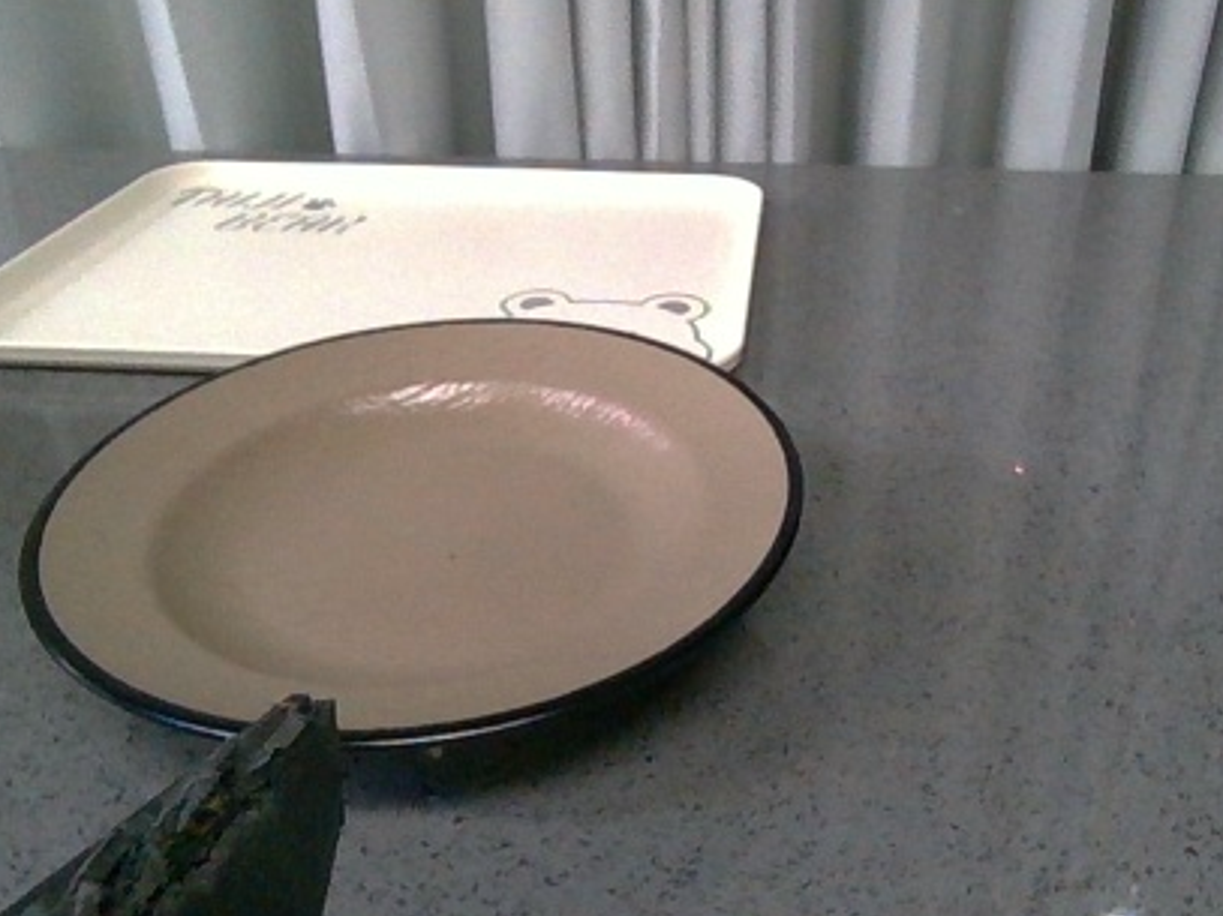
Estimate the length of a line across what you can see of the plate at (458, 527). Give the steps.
Physical span: about 21.4 cm
Edges: (21, 579), (800, 493)
Apparent span = sqrt((800 - 21)^2 + (579 - 493)^2) = 784 px
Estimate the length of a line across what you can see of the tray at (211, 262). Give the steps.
Physical span: about 37.4 cm
Edges: (4, 267), (752, 267)
Apparent span = 752 - 4 = 748 px
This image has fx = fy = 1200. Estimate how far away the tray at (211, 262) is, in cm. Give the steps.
Depth = focal length * physical span / apparent span = 1200 * 37.4 / 748 = 60.0 cm
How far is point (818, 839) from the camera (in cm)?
29.9
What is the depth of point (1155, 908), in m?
0.28
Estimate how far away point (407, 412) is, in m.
0.43
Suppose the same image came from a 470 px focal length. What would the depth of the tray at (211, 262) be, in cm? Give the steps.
Depth = focal length * physical span / apparent span = 470 * 37.4 / 748 = 23.5 cm
